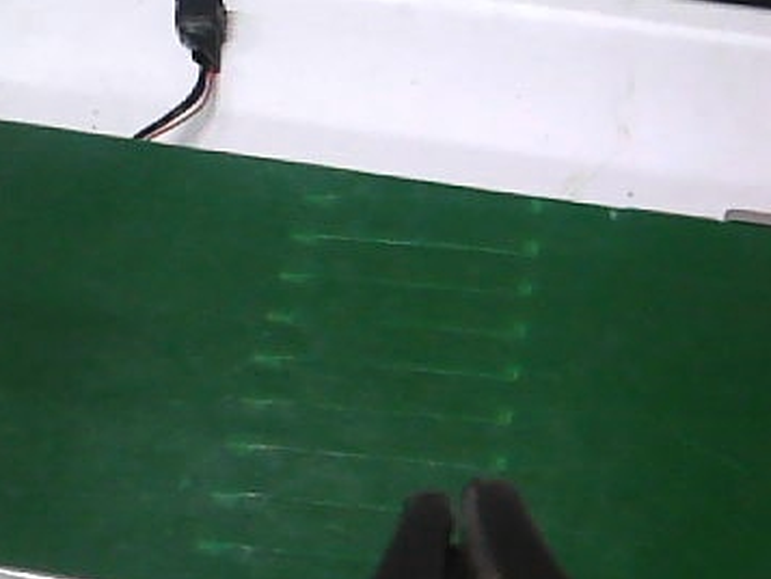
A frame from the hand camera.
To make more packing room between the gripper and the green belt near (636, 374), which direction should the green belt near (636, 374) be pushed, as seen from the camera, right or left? Right.
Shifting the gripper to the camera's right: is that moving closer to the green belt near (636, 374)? Yes.
